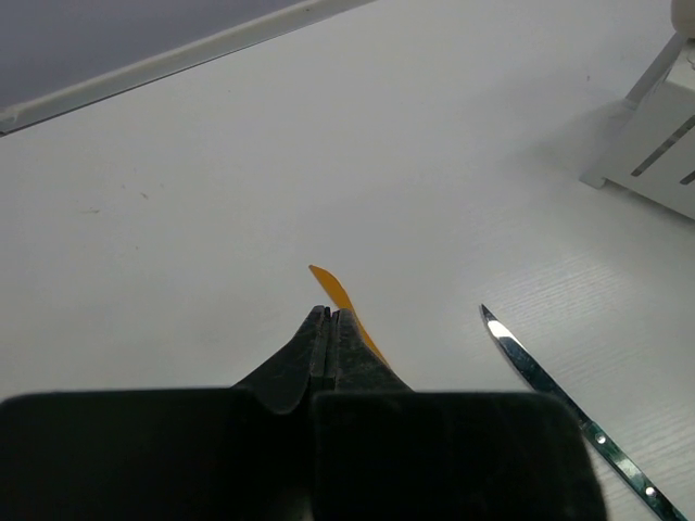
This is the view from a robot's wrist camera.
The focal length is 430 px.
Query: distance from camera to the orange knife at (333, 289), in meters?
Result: about 0.377m
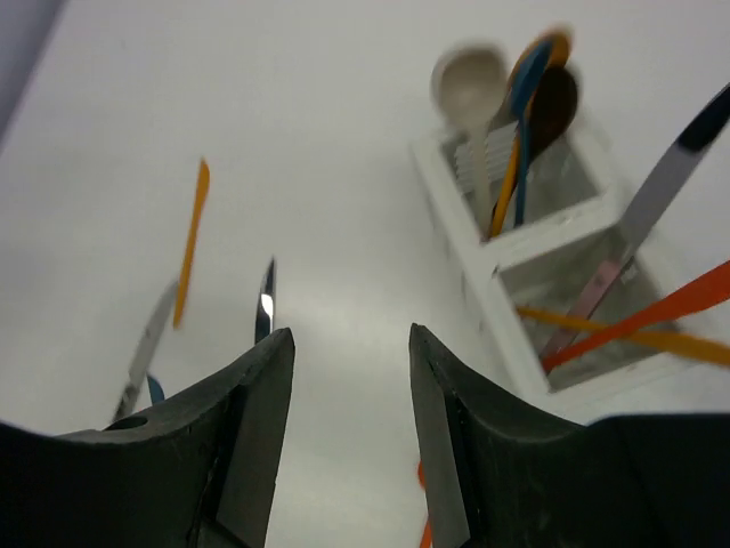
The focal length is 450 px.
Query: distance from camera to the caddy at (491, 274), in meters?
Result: about 0.259m
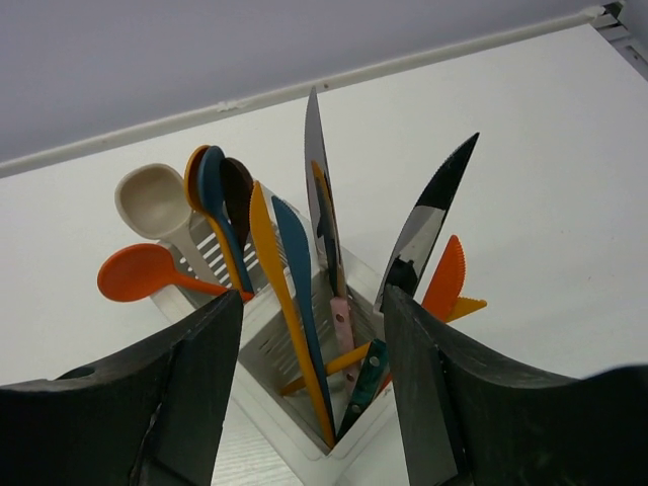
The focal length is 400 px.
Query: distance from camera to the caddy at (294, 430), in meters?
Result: about 0.198m
